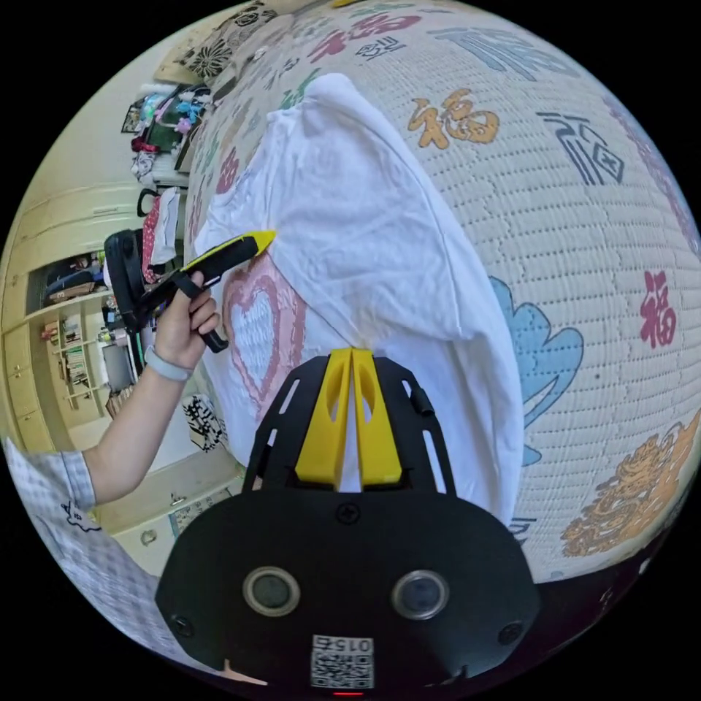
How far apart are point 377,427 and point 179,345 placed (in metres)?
0.263

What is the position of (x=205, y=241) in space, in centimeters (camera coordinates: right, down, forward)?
(-32.6, -25.4, 34.4)

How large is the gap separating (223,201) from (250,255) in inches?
9.70

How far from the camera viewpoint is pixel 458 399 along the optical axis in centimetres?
12.6

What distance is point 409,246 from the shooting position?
0.119 metres

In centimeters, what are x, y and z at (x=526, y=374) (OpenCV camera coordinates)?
(10.2, 1.1, 9.4)

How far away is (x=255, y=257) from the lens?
232 mm

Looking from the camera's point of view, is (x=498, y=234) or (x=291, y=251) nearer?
(x=498, y=234)

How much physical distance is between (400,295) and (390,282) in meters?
0.012

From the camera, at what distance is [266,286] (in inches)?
8.93

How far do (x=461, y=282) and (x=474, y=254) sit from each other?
0.061ft

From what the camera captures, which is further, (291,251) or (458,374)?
(291,251)

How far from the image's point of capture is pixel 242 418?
39.9cm

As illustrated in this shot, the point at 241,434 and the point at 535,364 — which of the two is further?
the point at 241,434

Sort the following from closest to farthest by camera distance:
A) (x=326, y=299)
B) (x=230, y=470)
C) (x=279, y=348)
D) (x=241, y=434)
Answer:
1. (x=326, y=299)
2. (x=279, y=348)
3. (x=241, y=434)
4. (x=230, y=470)

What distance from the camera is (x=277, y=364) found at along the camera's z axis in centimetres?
24.6

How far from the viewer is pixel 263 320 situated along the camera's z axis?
0.806 feet

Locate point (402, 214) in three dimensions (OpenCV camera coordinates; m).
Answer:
(0.033, -0.093, 0.114)

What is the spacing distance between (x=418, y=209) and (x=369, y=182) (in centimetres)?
4.9

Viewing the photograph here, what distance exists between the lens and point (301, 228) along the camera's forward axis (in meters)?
0.173

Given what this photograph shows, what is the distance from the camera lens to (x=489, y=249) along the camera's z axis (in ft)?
0.303

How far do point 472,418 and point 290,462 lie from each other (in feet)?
0.385

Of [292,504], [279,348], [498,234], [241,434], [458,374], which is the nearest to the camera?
[292,504]
